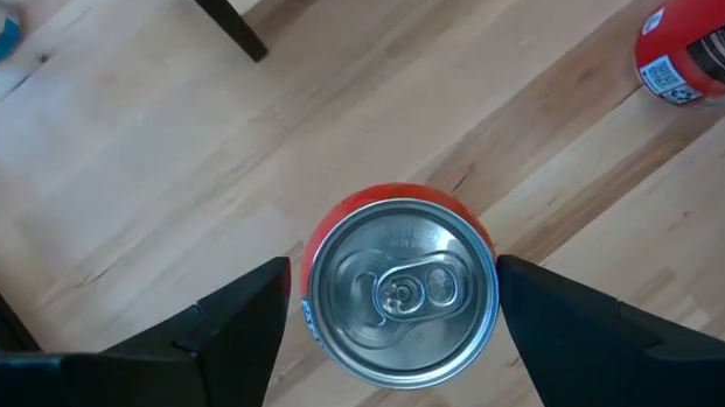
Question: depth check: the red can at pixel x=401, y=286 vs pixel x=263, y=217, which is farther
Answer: Pixel x=263, y=217 is more distant.

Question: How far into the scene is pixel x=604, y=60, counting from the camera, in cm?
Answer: Roughly 22.7 cm.

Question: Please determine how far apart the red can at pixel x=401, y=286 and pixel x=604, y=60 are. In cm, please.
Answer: My estimate is 21.3 cm.

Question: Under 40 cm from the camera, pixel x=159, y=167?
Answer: Yes

